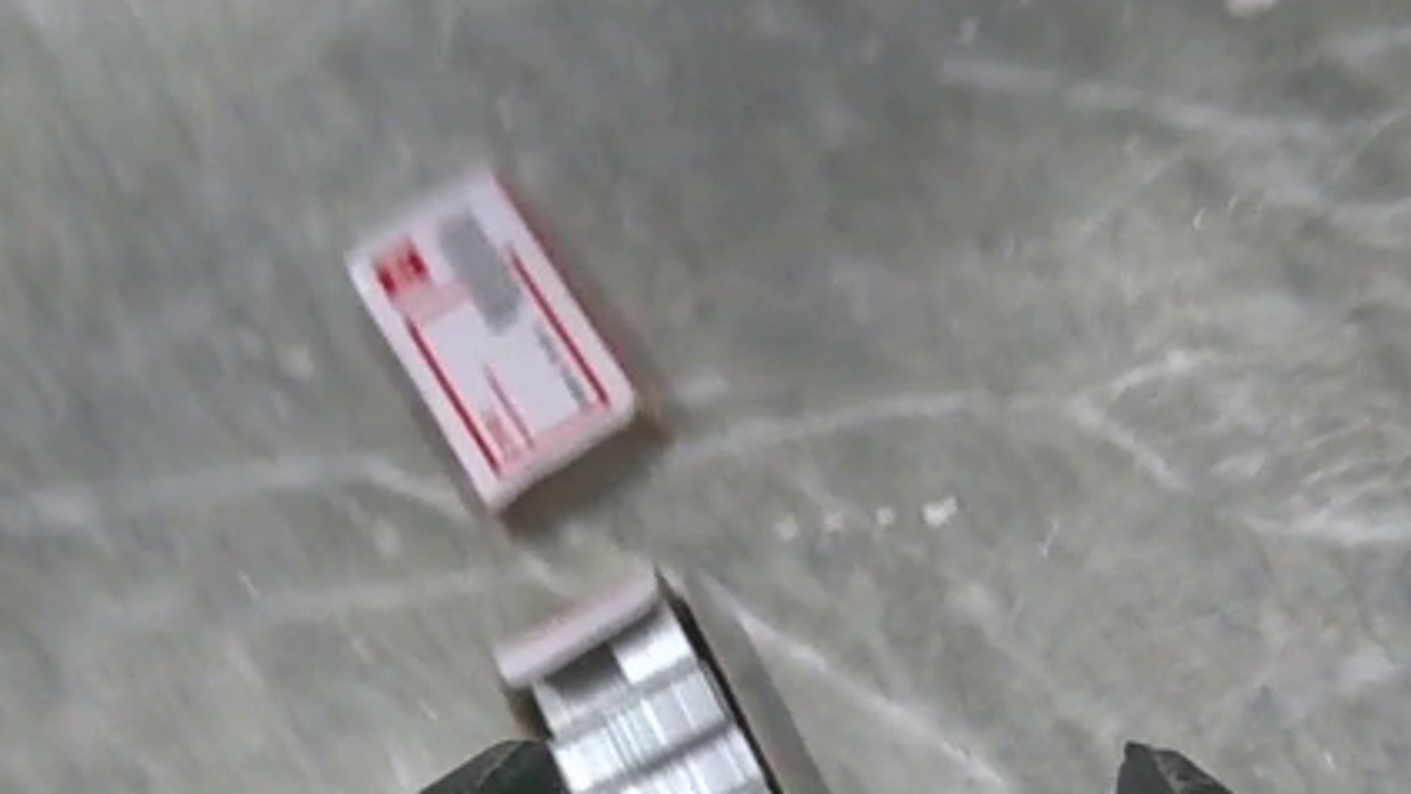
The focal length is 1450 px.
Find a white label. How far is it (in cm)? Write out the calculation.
Position in the image: (505, 355)
Endpoints: (414, 386), (565, 288)
Apparent span = √((565 - 414)² + (386 - 288)²) = 180 px
Real span ≈ 3.6 cm
Depth = focal length × real span / apparent span = 1450 × 3.6 / 180 = 29.0 cm
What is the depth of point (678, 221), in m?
0.313
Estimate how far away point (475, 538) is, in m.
0.298
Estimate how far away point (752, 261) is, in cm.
30.8
